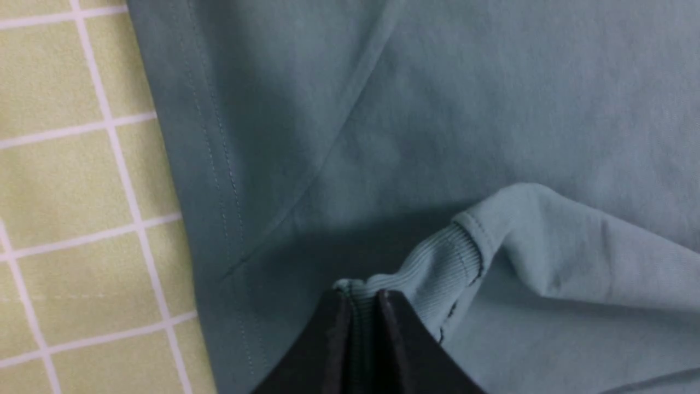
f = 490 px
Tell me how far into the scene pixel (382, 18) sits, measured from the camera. about 19.5cm
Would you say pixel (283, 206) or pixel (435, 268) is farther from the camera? pixel (283, 206)
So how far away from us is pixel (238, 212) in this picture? about 18.3cm
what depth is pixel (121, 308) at about 19.0cm
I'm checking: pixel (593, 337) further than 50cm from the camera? no
